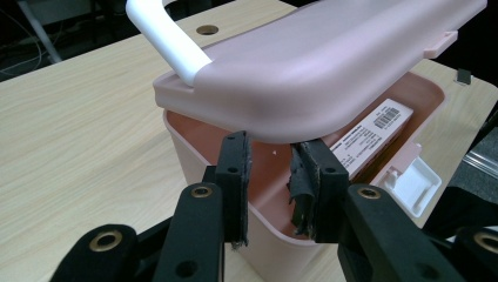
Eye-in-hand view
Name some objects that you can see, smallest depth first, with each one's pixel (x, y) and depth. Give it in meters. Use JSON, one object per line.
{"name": "pink plastic box", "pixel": [274, 250], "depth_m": 0.162}
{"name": "white labeled box", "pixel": [358, 147], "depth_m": 0.225}

